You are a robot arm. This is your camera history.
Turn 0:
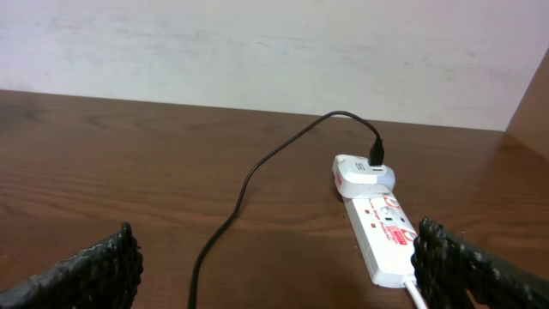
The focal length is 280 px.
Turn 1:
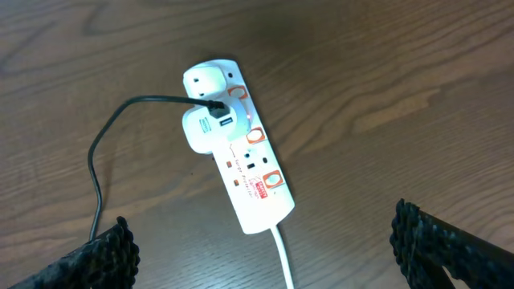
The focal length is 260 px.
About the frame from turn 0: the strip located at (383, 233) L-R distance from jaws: 121 millimeters right
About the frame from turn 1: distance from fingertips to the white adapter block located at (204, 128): 191 millimeters
